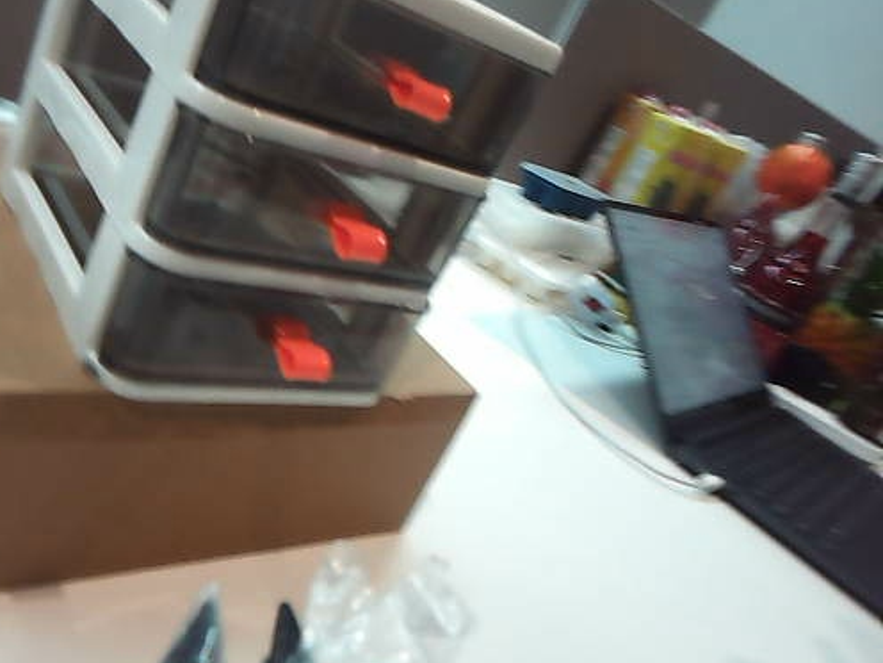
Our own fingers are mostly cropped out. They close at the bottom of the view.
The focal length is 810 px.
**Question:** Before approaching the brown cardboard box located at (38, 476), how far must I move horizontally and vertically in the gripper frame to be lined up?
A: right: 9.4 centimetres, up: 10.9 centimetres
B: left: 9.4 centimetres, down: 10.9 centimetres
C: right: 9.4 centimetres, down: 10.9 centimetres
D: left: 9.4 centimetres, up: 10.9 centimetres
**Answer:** B: left: 9.4 centimetres, down: 10.9 centimetres

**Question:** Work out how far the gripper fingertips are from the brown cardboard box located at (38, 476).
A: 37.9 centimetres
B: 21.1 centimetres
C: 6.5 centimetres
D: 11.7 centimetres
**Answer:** B: 21.1 centimetres

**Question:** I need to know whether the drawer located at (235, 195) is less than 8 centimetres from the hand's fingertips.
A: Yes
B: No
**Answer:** B: No

